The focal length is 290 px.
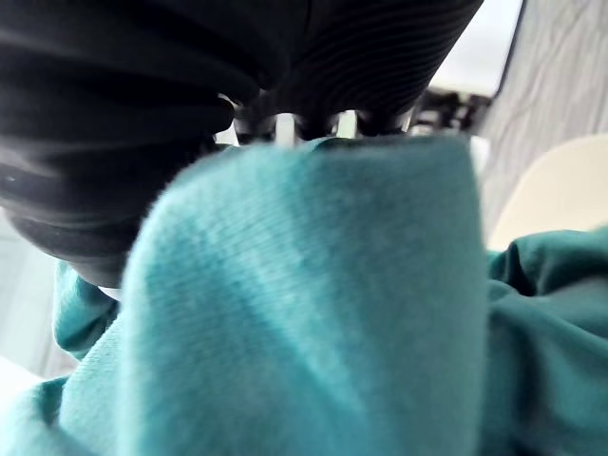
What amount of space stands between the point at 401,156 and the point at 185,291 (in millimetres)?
41

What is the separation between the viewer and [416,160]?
4.7 centimetres

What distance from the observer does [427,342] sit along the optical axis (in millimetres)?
45

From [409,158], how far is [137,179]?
0.160 feet

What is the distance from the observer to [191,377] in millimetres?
45

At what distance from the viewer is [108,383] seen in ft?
0.201

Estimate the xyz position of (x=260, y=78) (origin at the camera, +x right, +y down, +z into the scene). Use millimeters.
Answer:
(-7, -30, 54)

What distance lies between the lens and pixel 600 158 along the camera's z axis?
262 mm

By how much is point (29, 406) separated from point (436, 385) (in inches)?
2.97

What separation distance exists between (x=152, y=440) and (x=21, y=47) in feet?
0.191

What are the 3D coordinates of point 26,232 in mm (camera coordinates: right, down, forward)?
(-62, -2, 65)

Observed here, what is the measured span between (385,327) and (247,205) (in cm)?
2.8

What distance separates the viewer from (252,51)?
4.9cm

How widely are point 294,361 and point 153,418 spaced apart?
0.075 feet

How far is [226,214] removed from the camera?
4.6 centimetres

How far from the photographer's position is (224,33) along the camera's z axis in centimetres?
4.5

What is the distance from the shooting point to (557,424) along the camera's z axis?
65mm

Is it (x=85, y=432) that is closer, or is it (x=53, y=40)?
(x=53, y=40)

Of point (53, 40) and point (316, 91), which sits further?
point (316, 91)

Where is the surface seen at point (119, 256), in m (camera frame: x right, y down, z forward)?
(-0.043, 0.004, 0.070)

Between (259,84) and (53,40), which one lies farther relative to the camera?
(259,84)
